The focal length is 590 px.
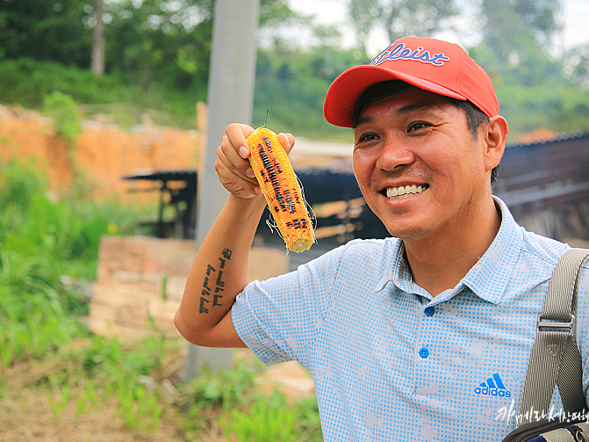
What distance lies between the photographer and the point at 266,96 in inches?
562

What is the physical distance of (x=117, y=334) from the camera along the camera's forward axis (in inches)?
239

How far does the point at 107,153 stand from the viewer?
62.9 ft

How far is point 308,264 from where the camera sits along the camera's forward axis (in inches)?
74.4

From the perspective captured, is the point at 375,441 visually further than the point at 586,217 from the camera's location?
No

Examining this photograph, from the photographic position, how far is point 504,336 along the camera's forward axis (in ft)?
4.54

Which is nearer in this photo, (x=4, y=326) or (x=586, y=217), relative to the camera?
(x=4, y=326)

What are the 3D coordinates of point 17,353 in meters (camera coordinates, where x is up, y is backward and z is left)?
(-1.37, -5.99, 2.86)

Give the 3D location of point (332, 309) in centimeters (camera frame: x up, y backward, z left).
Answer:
(-26, -173, -11)

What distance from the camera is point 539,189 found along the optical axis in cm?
905

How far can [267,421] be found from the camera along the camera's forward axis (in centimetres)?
443

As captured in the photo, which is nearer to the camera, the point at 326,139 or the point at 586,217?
the point at 586,217

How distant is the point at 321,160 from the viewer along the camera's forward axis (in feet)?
34.1

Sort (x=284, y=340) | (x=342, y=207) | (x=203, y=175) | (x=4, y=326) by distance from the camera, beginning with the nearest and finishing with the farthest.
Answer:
(x=284, y=340)
(x=203, y=175)
(x=4, y=326)
(x=342, y=207)

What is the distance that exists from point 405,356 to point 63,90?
22920 millimetres

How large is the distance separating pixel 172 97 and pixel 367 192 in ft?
77.5

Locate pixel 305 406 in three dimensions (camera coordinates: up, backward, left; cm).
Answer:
(-154, -495, -9)

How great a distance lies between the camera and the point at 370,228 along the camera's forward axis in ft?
25.0

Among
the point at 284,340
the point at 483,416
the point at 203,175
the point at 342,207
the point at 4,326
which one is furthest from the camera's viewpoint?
the point at 342,207

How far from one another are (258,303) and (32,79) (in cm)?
2297

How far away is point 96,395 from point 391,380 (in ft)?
14.4

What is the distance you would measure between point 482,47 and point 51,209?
33.7 ft

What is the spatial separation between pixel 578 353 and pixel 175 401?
4308mm
